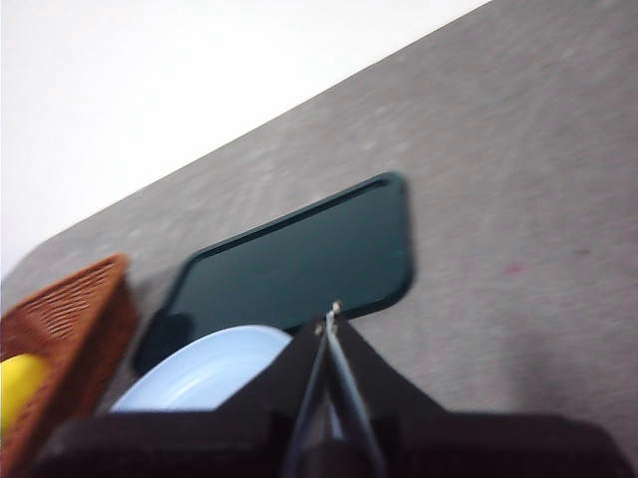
how far ahead of the gripper tips is the plate at [203, 373] along its axis -> Something like 16.6 centimetres.
In which direction and by how much should the end effector translate sideways to align with the plate at [203, 373]? -> Looks like 9.0 centimetres to the left.
